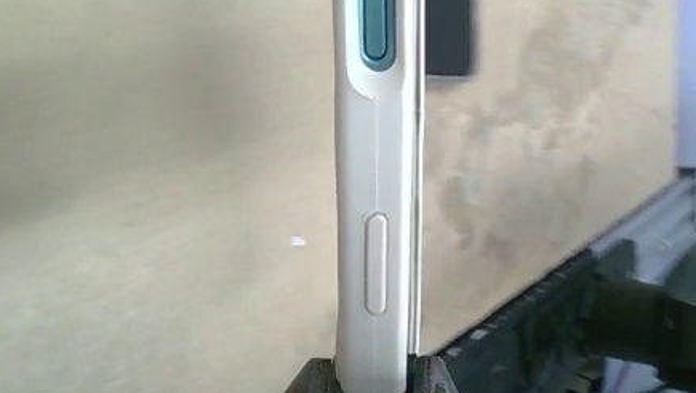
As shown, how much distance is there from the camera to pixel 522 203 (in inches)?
18.18

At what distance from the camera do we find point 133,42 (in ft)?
0.83

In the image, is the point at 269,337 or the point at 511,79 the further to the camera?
the point at 511,79

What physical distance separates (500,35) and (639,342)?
0.24 meters

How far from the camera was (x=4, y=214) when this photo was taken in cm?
22.5

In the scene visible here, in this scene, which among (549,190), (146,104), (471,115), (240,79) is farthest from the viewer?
(549,190)

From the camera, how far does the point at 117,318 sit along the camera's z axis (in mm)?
253

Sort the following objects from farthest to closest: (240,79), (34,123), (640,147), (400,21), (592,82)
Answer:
(640,147) → (592,82) → (240,79) → (34,123) → (400,21)

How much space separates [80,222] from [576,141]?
1.265 ft

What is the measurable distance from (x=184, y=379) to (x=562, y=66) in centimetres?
35.0

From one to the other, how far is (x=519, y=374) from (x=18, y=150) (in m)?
0.35

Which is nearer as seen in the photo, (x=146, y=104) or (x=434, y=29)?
(x=146, y=104)

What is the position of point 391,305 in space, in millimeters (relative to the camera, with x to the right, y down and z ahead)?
(7, 18, 112)

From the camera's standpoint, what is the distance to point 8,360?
0.744 feet

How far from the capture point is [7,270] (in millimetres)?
226

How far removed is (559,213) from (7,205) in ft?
1.26

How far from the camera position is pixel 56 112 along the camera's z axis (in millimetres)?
235

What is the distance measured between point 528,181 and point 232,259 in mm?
251

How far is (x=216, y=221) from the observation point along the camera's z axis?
282 mm

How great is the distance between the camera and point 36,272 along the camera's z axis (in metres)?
0.23

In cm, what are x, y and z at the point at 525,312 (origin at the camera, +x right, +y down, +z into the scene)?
(12.3, 8.0, 46.1)

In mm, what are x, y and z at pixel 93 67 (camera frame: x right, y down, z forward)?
(-84, -42, 243)

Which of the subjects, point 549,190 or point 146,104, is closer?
point 146,104
